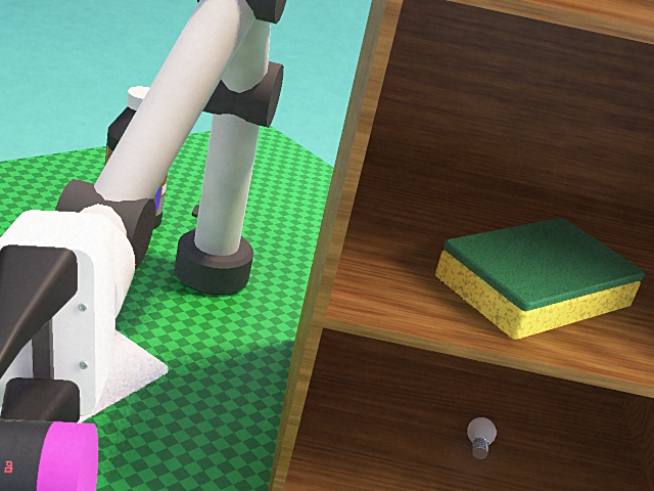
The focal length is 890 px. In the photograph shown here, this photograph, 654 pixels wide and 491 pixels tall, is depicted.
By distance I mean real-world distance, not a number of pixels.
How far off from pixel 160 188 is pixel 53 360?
1.327 ft

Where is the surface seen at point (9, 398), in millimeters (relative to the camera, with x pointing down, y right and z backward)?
(78, -162, -447)

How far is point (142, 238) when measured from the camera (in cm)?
63.2

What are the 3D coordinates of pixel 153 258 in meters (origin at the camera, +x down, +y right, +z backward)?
(0.012, -0.163, -0.832)

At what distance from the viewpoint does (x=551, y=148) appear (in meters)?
0.663

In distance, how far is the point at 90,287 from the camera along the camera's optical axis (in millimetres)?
458

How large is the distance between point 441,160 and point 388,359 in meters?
0.185

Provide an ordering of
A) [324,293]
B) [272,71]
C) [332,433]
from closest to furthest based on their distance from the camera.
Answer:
1. [324,293]
2. [332,433]
3. [272,71]

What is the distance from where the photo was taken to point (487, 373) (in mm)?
766

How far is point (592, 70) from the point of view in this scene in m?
0.633

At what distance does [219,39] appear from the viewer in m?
0.619

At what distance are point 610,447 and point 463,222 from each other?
0.251m

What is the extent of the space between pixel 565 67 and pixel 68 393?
0.404 meters

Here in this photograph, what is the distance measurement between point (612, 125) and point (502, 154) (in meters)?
0.080

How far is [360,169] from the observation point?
1.398ft

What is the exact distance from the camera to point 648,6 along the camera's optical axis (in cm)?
42.5

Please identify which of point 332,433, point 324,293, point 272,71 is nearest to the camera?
point 324,293

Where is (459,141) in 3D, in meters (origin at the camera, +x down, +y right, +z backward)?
(-0.077, 0.099, -0.666)

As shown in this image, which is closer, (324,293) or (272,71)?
(324,293)

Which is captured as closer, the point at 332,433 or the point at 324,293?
the point at 324,293

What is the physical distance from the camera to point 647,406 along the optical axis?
28.29 inches

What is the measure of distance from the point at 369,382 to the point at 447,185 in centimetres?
18.1
